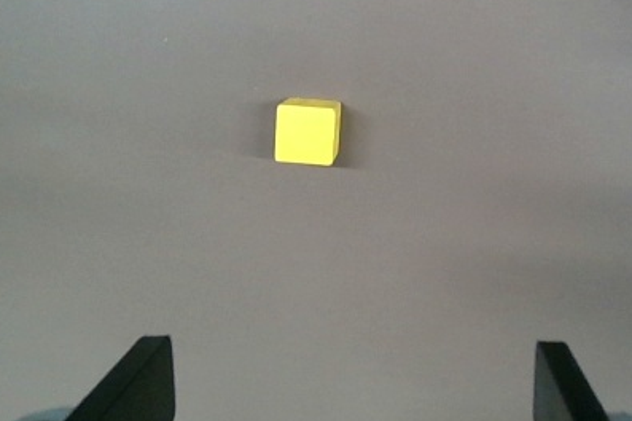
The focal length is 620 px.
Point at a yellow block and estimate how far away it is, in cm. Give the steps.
Location: (306, 121)
Opposite edges: (275, 129), (339, 133)
Size in the image = √((339 - 275)² + (133 - 129)²) = 64 px
Actual size ≈ 5.3 cm
Depth = focal length × actual size / size in the image = 620 × 5.3 / 64 = 51.3 cm
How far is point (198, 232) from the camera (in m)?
0.586
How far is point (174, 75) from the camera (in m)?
0.559
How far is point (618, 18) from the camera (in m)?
0.546
